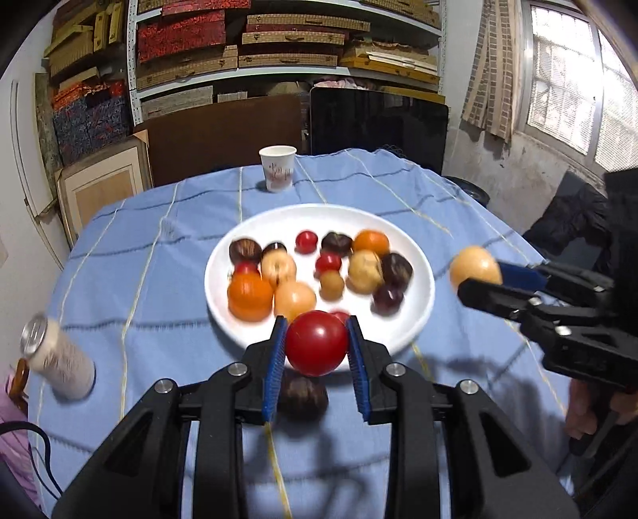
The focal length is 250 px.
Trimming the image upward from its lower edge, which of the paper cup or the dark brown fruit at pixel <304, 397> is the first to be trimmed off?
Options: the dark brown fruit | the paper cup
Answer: the dark brown fruit
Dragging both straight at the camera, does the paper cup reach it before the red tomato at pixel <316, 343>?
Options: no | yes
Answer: no
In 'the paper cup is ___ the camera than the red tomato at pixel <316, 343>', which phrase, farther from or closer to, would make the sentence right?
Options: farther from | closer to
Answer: farther from
